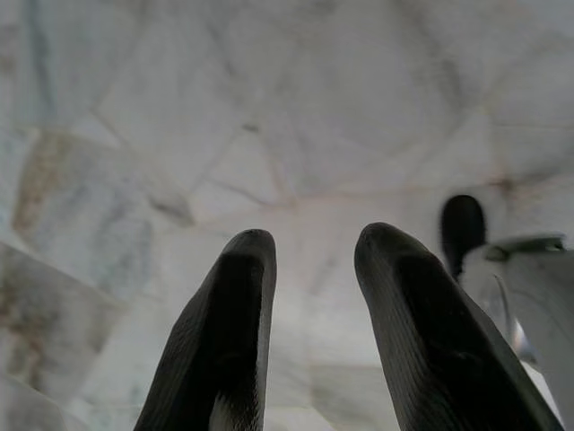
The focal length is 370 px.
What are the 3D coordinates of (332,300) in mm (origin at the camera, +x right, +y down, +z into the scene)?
(82, 165, 696)

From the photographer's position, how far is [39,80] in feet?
2.981

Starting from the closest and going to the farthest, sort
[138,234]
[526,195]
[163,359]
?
[163,359]
[526,195]
[138,234]

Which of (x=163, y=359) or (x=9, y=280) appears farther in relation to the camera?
(x=9, y=280)

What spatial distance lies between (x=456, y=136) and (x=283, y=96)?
1.078 feet

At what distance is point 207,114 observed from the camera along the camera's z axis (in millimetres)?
786

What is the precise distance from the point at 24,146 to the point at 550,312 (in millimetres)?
1134

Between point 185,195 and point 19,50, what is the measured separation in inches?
24.07

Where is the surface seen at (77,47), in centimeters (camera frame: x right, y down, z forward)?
(-51.8, -41.0, 87.4)

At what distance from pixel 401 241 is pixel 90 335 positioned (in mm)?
1006

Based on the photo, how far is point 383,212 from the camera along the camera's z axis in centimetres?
65.8

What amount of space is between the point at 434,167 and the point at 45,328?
101.5 centimetres

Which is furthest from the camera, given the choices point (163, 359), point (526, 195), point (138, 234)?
point (138, 234)

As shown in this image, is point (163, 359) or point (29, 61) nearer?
point (163, 359)

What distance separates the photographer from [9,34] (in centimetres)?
93.0

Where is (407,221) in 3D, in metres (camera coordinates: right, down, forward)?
(0.212, 0.012, 0.648)

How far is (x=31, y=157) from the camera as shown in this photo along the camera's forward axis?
925mm

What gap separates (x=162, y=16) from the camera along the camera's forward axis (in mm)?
823

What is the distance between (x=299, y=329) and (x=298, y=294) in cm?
7.2

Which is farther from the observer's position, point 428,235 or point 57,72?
point 57,72

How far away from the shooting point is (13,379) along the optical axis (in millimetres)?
973

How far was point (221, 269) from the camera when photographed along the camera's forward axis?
73mm

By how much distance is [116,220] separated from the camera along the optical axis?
33.67 inches
